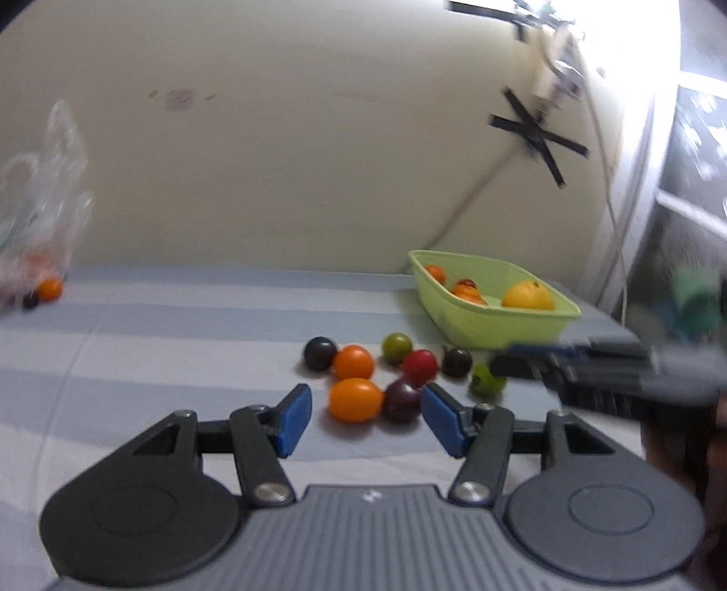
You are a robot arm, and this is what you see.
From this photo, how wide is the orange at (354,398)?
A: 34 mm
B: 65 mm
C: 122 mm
A

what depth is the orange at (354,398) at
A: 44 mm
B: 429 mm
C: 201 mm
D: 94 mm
C

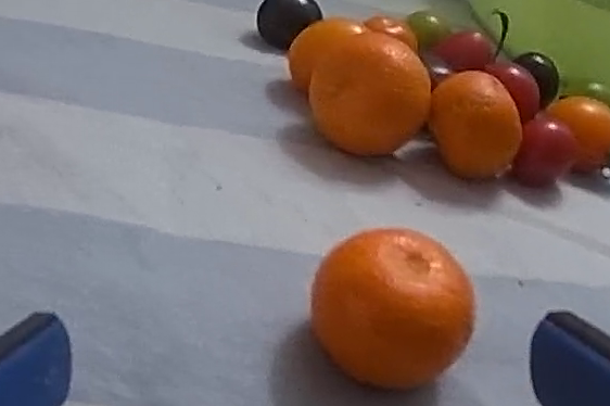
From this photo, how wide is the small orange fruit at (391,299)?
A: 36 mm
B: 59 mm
A

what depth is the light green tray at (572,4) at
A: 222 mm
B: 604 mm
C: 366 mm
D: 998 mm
C

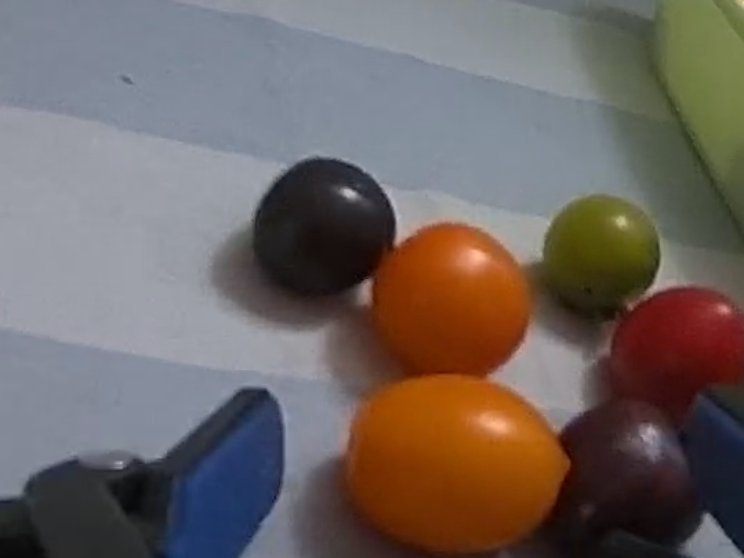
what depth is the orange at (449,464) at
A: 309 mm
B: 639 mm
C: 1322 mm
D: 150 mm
D

